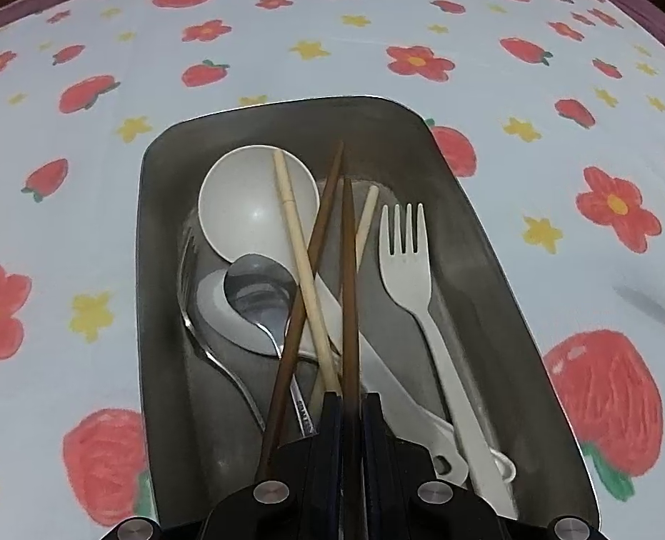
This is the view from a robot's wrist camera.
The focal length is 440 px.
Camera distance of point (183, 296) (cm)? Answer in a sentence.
The depth at point (183, 296) is 17.9 cm.

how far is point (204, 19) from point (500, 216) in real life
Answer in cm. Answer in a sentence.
In the real scene, point (500, 216) and point (204, 19) are separated by 32.1 cm, point to point.

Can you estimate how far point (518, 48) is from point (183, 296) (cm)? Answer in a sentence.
The 3D distance between point (183, 296) and point (518, 48) comes to 36.3 cm.

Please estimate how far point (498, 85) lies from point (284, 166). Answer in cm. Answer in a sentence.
The actual distance between point (498, 85) and point (284, 166) is close to 21.2 cm.

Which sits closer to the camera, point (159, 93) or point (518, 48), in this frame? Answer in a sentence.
Between point (518, 48) and point (159, 93), the nearer to the camera turns out to be point (159, 93).

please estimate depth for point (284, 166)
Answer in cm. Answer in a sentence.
Looking through the camera, point (284, 166) is about 19.2 cm away.

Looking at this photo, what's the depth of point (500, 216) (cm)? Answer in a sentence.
Seen from the camera, point (500, 216) lies at a depth of 22.8 cm.

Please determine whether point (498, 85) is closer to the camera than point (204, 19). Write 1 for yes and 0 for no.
1

